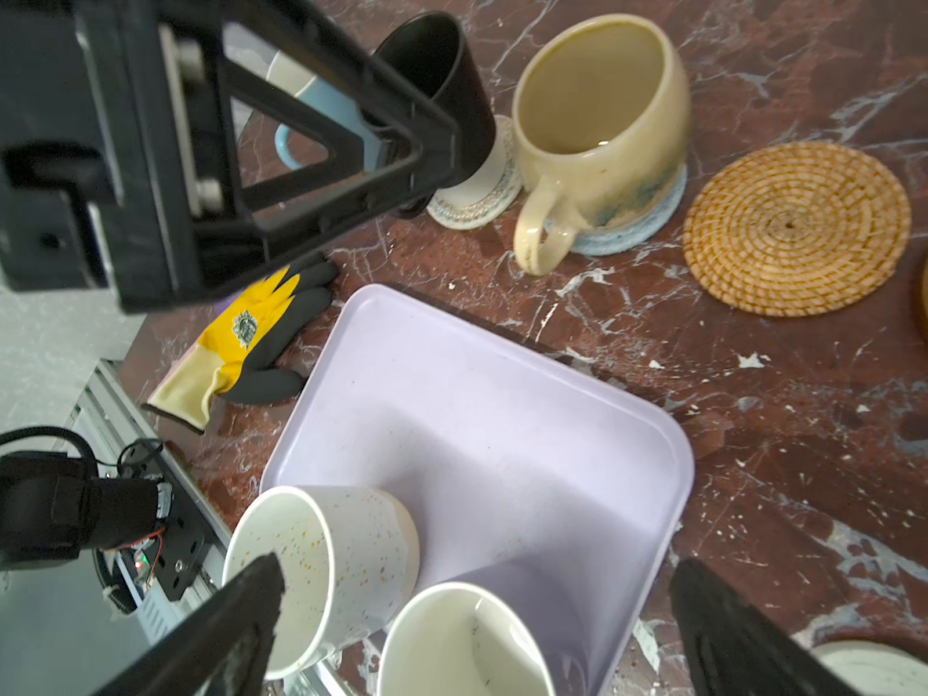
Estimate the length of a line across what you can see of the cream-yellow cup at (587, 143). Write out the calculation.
Physical size ≈ 9.2 cm
Edges: (517, 144), (687, 143)
Size in the image = √((687 − 517)² + (144 − 143)²) = 170 px
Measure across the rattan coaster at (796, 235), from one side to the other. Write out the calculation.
Physical size ≈ 10.5 cm
Edges: (797, 142), (797, 315)
Size in the image = 315 − 142 = 173 px
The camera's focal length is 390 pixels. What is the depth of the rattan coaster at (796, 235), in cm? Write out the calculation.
Distance from the camera = focal length × physical size ÷ size in the image = 390 × 10.5 ÷ 173 = 23.7 cm
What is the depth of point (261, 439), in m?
0.398
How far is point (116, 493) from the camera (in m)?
0.379
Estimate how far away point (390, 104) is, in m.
0.102
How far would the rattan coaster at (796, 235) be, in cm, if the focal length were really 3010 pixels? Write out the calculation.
Distance from the camera = focal length × physical size ÷ size in the image = 3010 × 10.5 ÷ 173 = 182.7 cm
